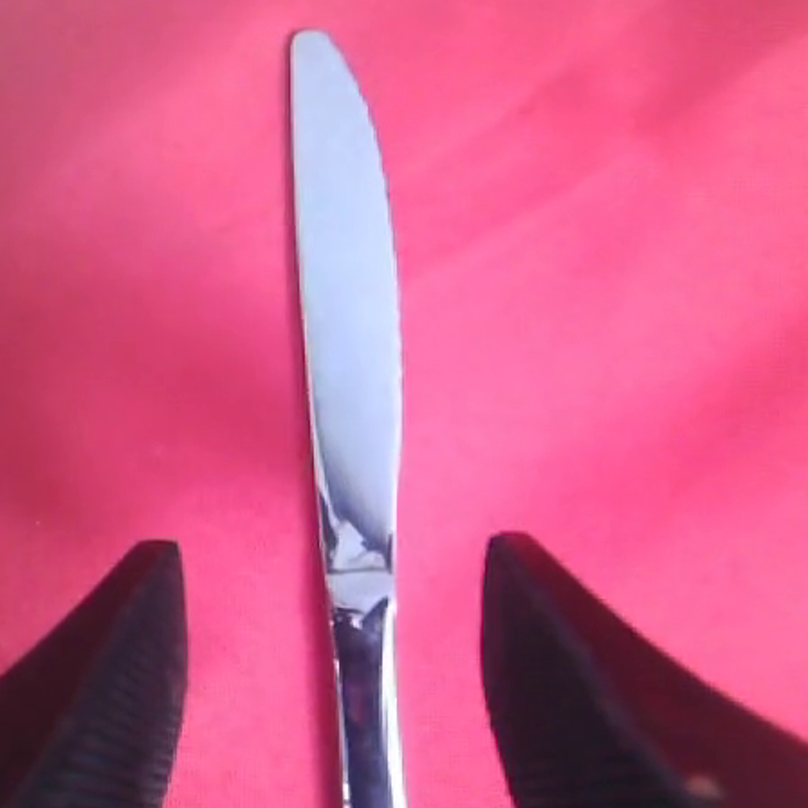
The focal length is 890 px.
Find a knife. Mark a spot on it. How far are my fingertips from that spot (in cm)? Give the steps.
Where the fingertips would meet: pixel (332, 605), depth ≈ 12.0 cm
Knife: pixel (348, 318), depth ≈ 15.7 cm
Ahead = object depth − fingertip depth = 15.7 − 12.0 = 3.7 cm
Right of the fingertips ≈ 0.3 cm
Down from the fingertips ≈ -4.0 cm
Distance = √(ahead² + right² + down²) = √(3.7² + 0.3² + (-4.0)²) = 5.5 cm
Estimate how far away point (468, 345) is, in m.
0.157
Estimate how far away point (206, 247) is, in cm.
15.8
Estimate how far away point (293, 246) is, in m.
0.160
